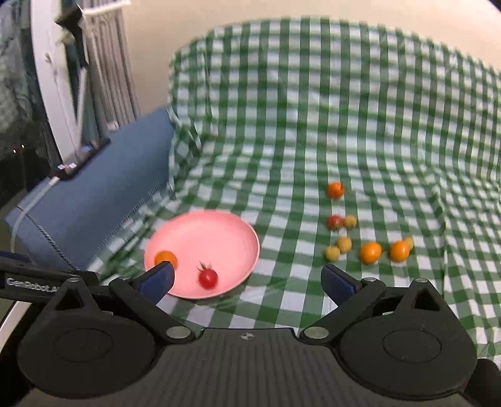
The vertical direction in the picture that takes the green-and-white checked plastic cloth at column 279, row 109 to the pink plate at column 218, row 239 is down.
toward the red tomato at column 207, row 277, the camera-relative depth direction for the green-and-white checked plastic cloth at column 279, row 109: closer
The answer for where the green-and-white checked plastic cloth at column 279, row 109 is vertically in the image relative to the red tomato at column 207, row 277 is up.
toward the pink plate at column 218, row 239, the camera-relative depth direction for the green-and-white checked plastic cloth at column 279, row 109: closer
